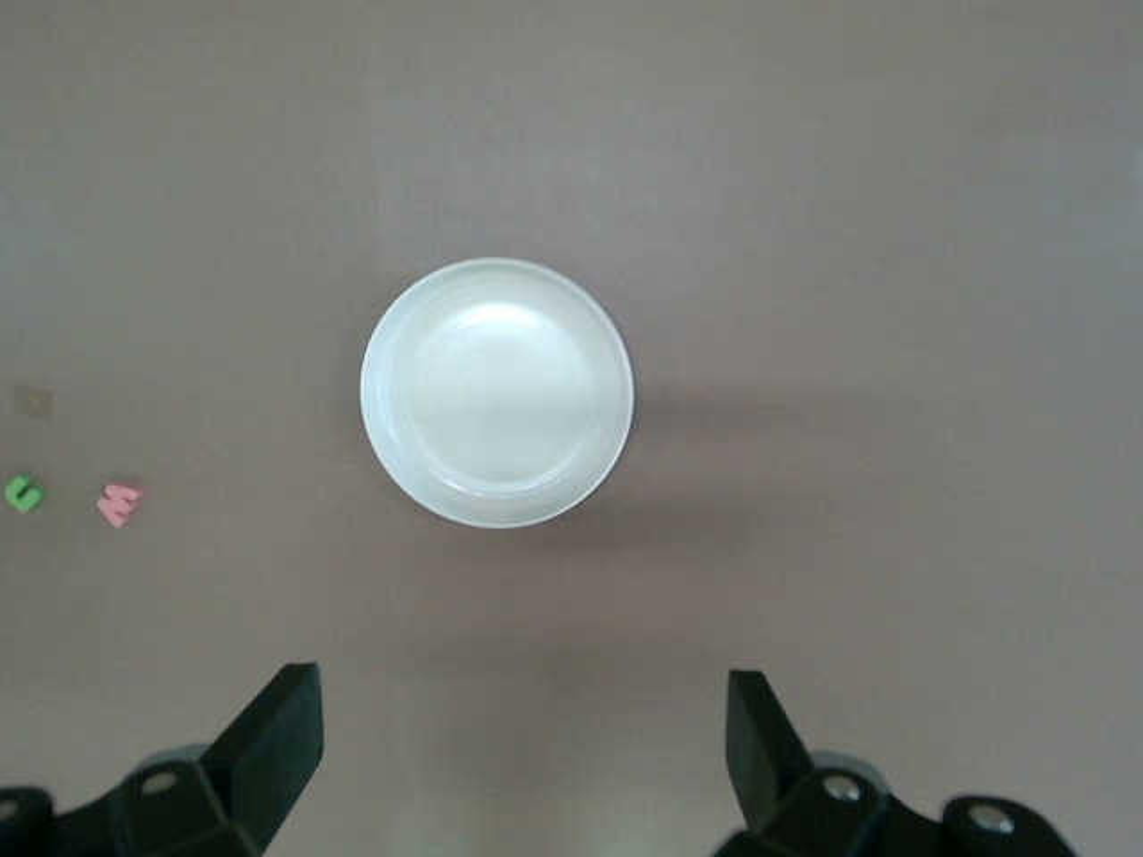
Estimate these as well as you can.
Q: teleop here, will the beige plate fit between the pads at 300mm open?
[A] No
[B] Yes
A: B
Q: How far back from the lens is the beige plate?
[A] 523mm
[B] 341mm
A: A
